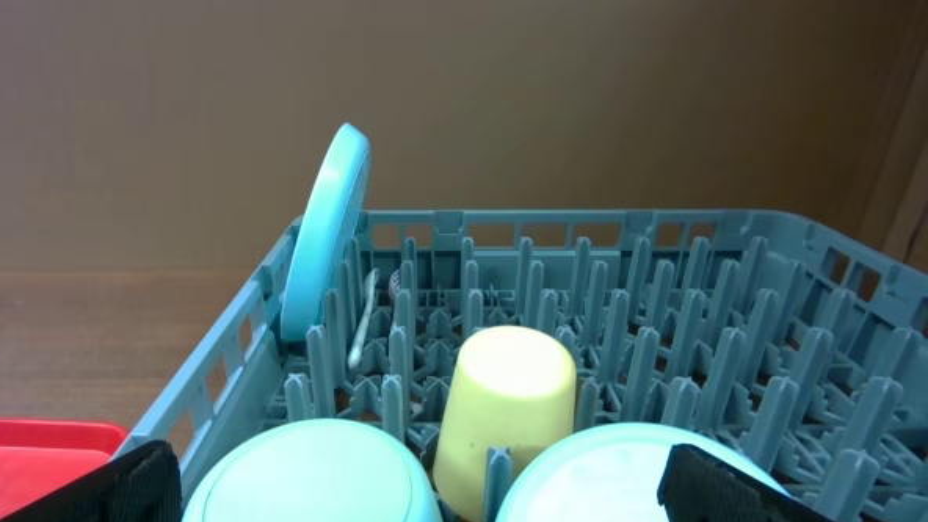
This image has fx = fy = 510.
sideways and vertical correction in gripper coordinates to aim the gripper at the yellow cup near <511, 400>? 4 cm to the right and 7 cm down
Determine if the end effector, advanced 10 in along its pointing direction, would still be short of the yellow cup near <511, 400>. no
